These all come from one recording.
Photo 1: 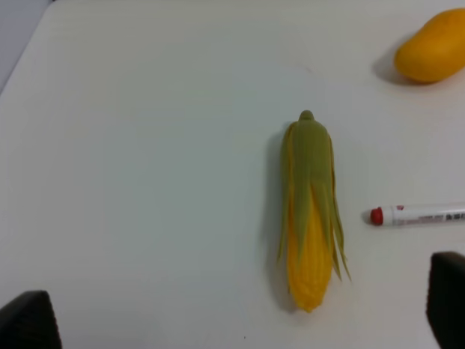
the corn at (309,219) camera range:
35.9cm
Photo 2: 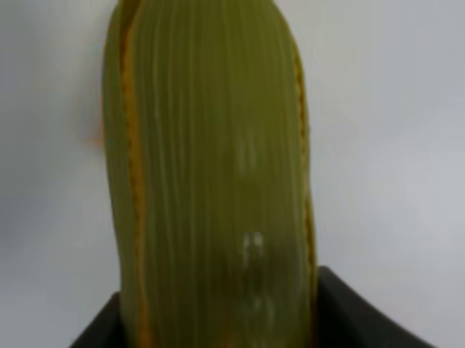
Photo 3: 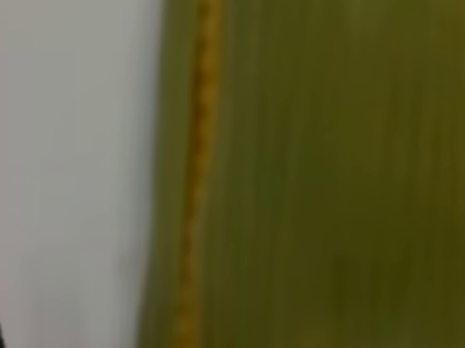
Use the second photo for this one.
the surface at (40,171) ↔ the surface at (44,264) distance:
5.1cm
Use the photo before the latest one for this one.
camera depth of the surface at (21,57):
23.2cm
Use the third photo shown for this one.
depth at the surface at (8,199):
13.8cm
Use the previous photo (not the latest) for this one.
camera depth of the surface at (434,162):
25.6cm
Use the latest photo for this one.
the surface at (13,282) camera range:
13.8cm
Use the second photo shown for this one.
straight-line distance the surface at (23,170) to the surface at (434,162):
22.8cm
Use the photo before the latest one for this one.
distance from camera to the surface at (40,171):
23.8cm
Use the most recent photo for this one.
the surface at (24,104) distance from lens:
13.8cm
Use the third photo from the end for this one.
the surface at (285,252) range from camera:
38.0cm
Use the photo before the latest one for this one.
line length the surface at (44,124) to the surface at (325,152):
15.4cm
